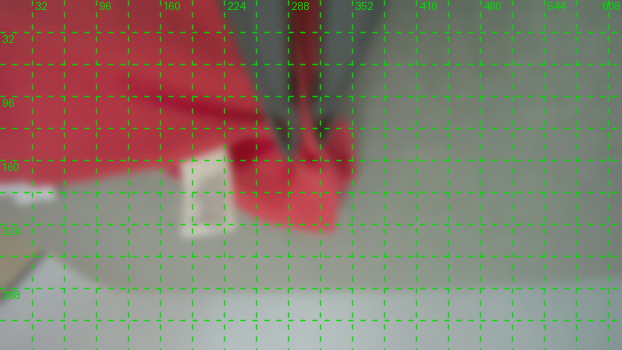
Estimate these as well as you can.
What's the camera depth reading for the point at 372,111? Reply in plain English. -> The image puts the point at 372,111 at a depth of 0.130 metres.
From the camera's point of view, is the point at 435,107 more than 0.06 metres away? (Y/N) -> Y
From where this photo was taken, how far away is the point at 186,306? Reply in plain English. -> The point at 186,306 has a depth from the camera of 0.552 metres.
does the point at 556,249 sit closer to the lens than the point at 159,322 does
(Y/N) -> Y
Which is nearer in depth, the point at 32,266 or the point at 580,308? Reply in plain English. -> Between the point at 32,266 and the point at 580,308, the one more in the foreground is the point at 580,308.
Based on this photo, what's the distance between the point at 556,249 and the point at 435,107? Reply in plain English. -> The distance of the point at 556,249 from the point at 435,107 is about 0.150 metres.
